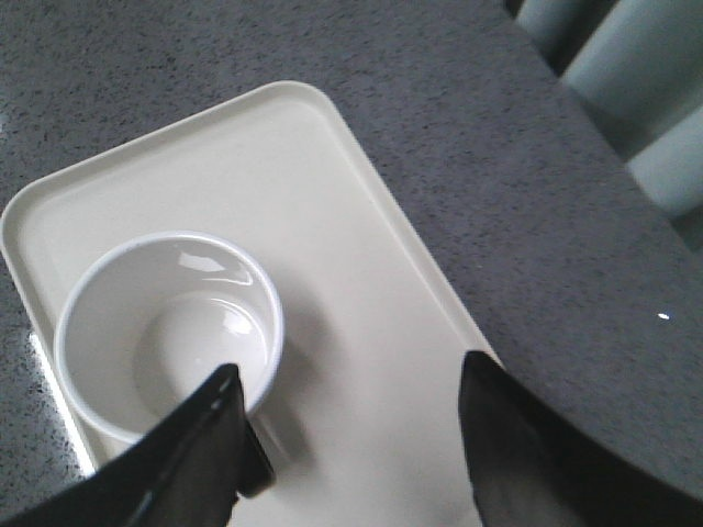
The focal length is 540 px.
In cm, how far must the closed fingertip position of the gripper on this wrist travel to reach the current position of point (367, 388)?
20.7

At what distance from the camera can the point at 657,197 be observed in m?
0.39

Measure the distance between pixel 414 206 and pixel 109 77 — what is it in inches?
8.97

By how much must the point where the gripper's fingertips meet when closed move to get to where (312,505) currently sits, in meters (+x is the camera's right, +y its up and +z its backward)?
(-0.022, -0.105, -0.176)

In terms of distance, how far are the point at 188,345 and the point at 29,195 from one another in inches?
5.23

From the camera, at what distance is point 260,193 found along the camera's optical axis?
0.35m

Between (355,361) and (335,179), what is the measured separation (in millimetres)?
122

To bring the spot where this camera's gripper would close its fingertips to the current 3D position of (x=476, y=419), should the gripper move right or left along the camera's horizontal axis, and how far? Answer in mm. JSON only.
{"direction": "right", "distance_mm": 21}

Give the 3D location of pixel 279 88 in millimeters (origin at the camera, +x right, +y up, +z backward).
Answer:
(-47, 111, -371)

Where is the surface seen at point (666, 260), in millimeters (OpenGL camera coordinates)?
(217, -7, -372)

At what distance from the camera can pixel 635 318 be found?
0.35m

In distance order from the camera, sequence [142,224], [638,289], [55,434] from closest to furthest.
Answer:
[55,434] < [142,224] < [638,289]

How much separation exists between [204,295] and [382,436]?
0.13 metres

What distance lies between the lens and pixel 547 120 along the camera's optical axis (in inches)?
15.85

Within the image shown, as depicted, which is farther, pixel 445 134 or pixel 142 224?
pixel 445 134

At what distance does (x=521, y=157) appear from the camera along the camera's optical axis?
389mm

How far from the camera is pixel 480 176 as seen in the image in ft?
1.24

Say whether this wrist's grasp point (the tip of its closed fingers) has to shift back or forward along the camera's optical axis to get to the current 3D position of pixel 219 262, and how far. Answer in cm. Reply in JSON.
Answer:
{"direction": "forward", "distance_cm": 14.7}

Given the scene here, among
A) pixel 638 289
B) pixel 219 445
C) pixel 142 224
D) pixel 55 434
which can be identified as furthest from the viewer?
pixel 638 289

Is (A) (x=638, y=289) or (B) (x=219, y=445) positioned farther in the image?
(A) (x=638, y=289)

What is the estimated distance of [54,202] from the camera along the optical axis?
13.17 inches

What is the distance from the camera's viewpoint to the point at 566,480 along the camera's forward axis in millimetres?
69

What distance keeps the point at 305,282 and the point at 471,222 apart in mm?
120

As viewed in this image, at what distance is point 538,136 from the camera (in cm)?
39.7

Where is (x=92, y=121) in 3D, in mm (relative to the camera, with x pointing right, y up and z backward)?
(-169, 86, -362)

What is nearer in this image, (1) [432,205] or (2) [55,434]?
(2) [55,434]

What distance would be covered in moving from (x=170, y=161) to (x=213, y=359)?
0.13 metres
